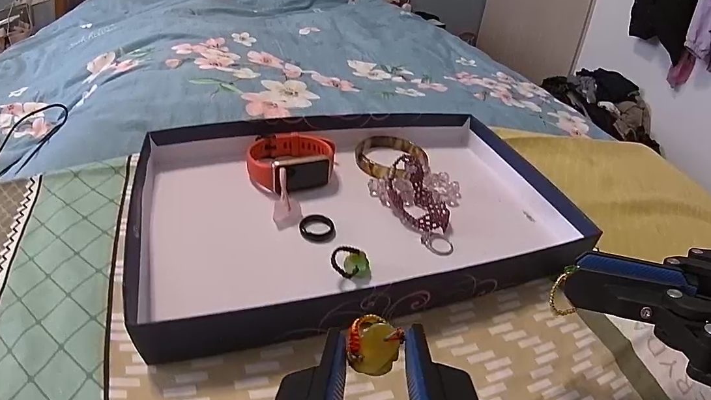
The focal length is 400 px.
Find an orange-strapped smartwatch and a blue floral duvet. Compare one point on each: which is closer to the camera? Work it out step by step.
Orange-strapped smartwatch: pixel (309, 170), depth ~ 27.7 cm
Blue floral duvet: pixel (258, 38), depth ~ 84.3 cm
Comparison: 27.7 < 84.3
Answer: orange-strapped smartwatch
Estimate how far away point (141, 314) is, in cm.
17.3
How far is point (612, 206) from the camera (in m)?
0.348
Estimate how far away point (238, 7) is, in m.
1.158
